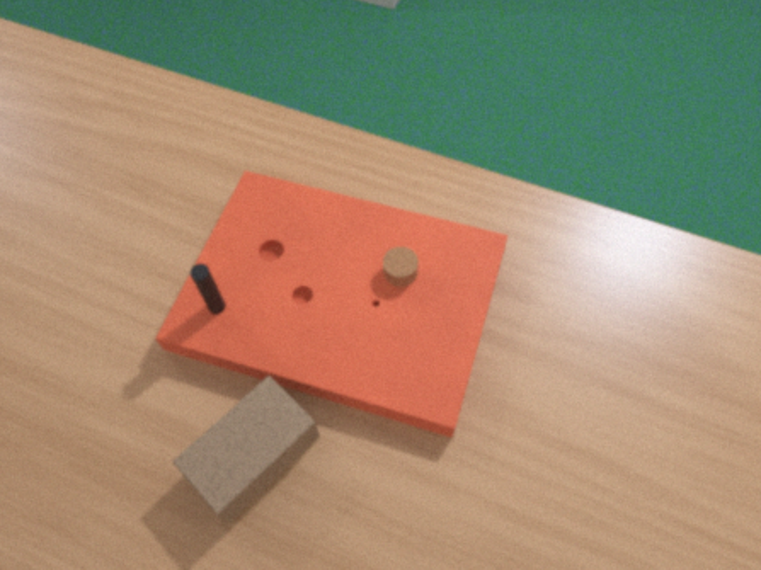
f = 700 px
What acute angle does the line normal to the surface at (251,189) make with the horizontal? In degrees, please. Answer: approx. 90°
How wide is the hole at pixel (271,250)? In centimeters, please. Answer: approx. 1.8 cm
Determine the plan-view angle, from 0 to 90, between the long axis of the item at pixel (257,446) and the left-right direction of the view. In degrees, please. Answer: approx. 45°
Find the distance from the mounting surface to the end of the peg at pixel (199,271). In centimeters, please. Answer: approx. 4.8 cm
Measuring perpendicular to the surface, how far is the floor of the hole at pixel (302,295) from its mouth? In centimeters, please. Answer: approx. 0.7 cm
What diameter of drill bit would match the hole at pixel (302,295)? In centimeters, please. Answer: approx. 1.5 cm
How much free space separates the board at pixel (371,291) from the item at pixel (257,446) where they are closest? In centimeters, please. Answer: approx. 0.5 cm
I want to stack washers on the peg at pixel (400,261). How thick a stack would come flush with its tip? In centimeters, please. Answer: approx. 1.4 cm
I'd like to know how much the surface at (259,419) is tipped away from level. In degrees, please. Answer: approx. 0°
